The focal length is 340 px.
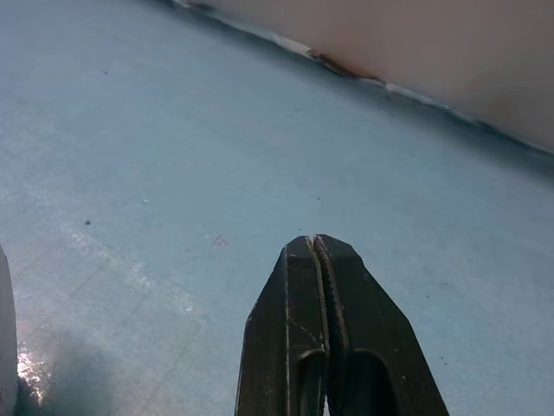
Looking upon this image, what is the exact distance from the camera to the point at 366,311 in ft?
0.22

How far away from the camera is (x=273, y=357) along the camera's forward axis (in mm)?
61

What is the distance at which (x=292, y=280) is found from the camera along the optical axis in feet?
0.24

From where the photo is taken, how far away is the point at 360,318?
2.61 inches

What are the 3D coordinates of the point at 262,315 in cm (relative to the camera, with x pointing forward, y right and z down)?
(7.0, -0.2, 2.2)

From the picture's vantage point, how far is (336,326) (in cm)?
6.5

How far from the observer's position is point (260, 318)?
0.227 ft

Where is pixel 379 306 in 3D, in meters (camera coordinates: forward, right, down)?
(0.069, 0.021, 0.020)

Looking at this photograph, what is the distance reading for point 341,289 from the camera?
0.236 ft

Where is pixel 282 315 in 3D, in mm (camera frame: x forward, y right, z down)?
(67, 2, 21)

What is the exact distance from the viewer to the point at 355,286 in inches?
2.87

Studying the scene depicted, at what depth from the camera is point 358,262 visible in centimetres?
7.9
